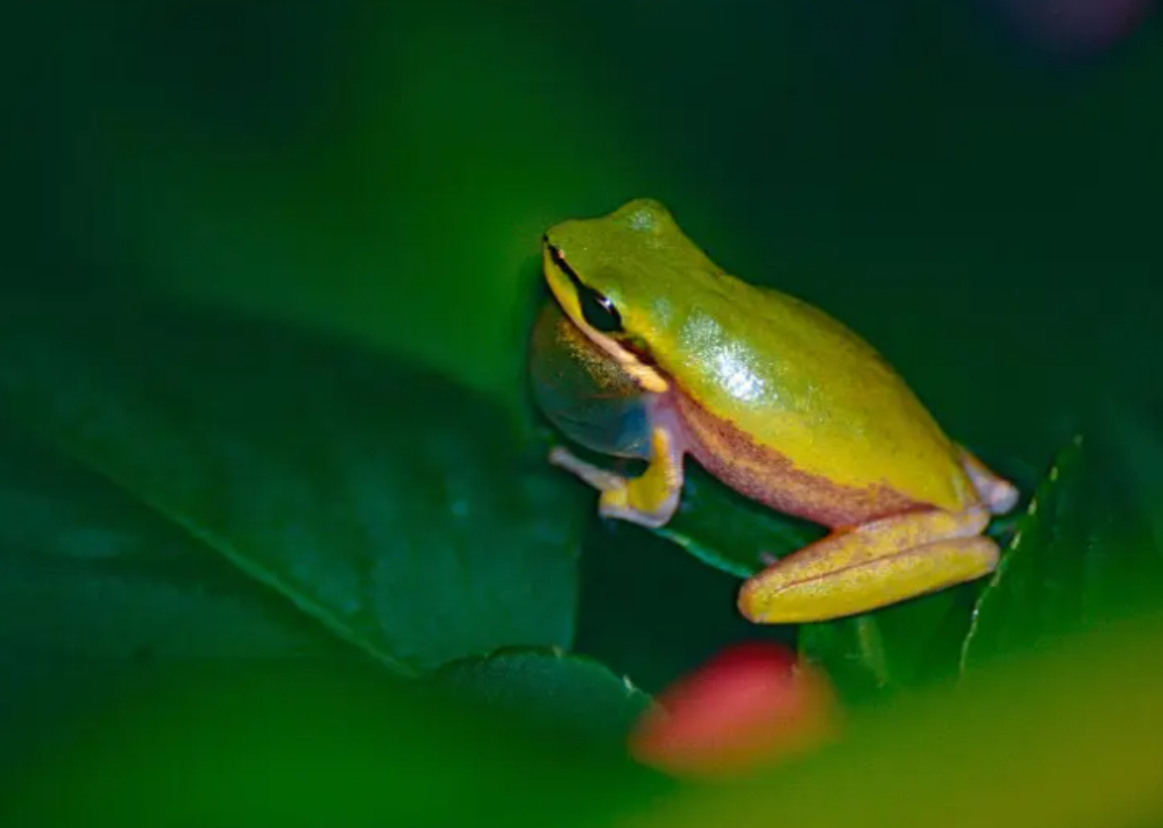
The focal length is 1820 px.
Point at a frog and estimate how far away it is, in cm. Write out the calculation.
Pixel: (753, 419)
Opposite edges: (542, 268), (979, 577)
Size in the image = sqrt((979 - 542)^2 + (577 - 268)^2) = 535 px
True size: about 2.4 cm
Depth = focal length * true size / size in the image = 1820 * 2.4 / 535 = 8.2 cm
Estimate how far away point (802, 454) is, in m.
0.081
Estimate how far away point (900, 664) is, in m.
0.078
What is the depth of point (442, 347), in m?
0.087
